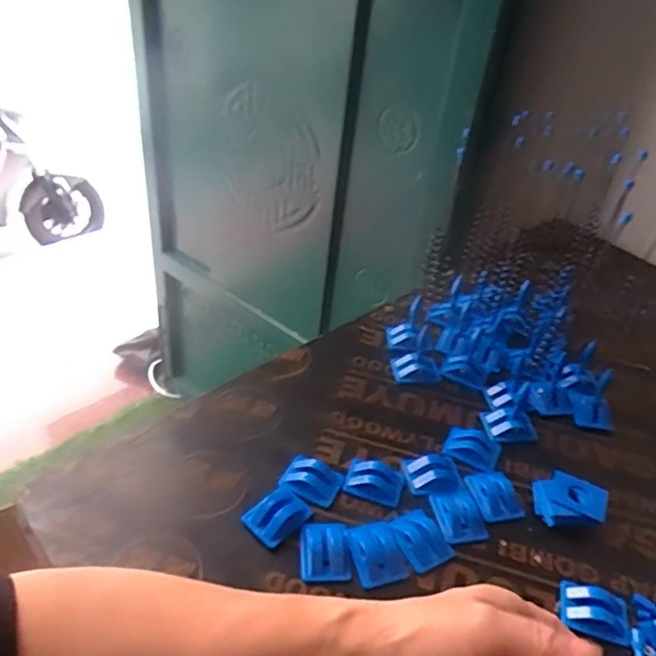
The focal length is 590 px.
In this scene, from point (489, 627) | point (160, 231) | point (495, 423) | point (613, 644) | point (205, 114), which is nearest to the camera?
point (489, 627)

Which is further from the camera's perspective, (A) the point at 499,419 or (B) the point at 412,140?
(B) the point at 412,140

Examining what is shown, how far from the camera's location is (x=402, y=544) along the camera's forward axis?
0.43m

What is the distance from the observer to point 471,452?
20.00 inches

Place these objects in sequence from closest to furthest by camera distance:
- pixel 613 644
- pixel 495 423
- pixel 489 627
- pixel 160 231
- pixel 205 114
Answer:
pixel 489 627 < pixel 613 644 < pixel 495 423 < pixel 205 114 < pixel 160 231

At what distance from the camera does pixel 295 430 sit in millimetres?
519

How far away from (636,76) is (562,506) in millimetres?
560

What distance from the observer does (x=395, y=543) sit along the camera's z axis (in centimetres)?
42.9

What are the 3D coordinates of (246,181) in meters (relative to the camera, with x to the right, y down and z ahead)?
(-0.155, -0.280, 1.134)

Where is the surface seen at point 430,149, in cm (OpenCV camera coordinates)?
(14.6, -25.4, 84.5)

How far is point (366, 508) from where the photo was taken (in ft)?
1.51

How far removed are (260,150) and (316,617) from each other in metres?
0.89

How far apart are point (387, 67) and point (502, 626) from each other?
29.47 inches

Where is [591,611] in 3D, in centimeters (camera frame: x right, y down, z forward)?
(17.8, 19.2, 40.1)

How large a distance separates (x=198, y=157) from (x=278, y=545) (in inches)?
42.64

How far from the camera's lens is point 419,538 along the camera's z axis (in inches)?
17.16

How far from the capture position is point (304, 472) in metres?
0.47

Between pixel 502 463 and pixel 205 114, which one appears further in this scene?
pixel 205 114

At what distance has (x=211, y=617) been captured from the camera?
324 millimetres

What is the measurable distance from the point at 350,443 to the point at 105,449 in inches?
8.06

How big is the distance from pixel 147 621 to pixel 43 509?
0.16 metres

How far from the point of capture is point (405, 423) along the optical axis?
53.7cm
